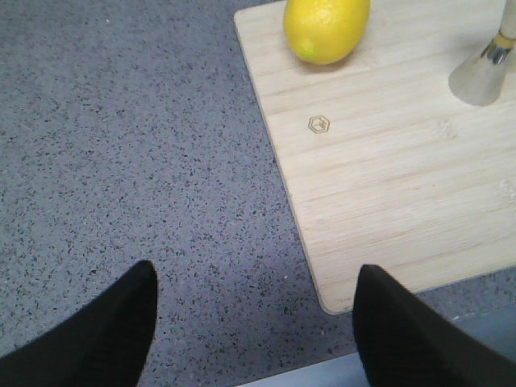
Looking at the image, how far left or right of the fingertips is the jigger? right 174mm
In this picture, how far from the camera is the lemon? around 299mm
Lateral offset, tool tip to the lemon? right 52mm
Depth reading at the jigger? around 315mm
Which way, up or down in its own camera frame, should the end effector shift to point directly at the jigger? up
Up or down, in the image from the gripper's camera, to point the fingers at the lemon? up
